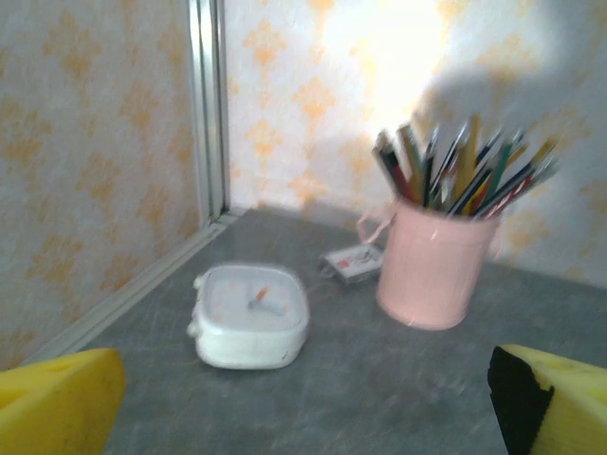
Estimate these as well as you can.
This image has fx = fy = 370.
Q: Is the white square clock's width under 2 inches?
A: no
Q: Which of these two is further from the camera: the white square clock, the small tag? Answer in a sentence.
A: The small tag lies farther out.
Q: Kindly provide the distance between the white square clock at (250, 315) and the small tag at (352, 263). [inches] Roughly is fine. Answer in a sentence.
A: I'd say 6 inches.
